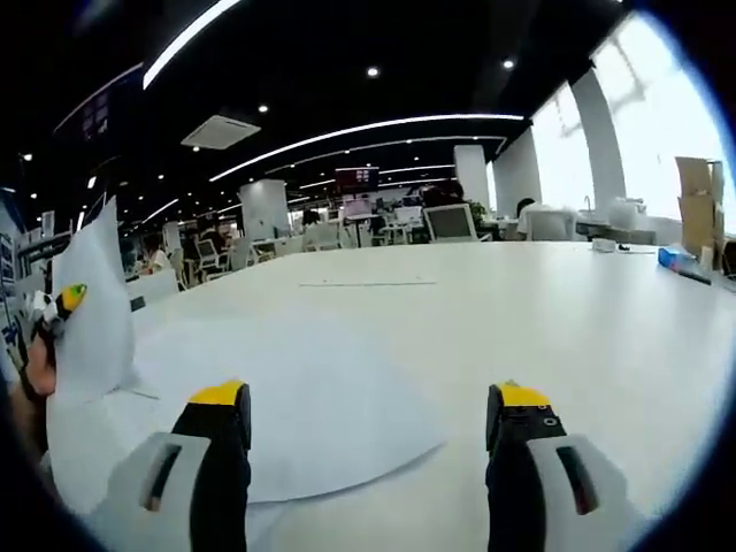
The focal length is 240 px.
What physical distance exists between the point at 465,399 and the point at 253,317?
31.7 cm

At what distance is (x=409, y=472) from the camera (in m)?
0.096

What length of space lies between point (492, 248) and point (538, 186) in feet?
11.532

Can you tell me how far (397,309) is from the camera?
0.325 metres

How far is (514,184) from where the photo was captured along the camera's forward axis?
152.39 inches

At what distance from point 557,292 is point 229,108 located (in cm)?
337.1

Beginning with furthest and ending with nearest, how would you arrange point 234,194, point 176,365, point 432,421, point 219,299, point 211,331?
point 234,194
point 219,299
point 211,331
point 176,365
point 432,421

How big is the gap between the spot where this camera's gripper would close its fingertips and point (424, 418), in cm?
4.2

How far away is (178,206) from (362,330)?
236.55 inches

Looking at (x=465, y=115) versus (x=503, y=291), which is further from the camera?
(x=465, y=115)

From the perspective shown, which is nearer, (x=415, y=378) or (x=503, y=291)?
(x=415, y=378)

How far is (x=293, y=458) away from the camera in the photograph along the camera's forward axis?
10.9 centimetres

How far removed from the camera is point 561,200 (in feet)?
7.797

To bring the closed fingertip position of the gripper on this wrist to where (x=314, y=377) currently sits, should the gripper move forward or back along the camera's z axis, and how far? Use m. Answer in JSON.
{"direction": "forward", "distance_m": 0.065}

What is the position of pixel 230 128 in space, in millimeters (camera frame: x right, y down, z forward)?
(-1742, -1934, 2278)

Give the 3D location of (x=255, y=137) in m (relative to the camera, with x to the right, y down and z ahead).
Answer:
(-1.825, -2.334, 3.166)

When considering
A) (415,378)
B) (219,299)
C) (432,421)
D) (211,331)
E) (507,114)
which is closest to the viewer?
(432,421)

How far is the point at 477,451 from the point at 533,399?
5.1 centimetres

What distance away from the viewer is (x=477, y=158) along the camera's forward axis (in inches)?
163.79

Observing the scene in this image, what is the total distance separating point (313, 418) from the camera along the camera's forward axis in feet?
0.474

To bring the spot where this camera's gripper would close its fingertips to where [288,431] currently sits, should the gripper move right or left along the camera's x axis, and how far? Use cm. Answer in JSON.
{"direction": "left", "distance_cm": 6.3}

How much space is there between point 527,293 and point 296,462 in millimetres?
358

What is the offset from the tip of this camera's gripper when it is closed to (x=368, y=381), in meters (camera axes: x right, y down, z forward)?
(-0.011, 0.025, 0.055)

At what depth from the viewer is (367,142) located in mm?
4115

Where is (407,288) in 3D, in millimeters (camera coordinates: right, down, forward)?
(68, 13, 414)

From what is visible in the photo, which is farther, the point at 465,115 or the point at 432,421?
the point at 465,115

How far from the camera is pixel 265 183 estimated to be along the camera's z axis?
4438 millimetres
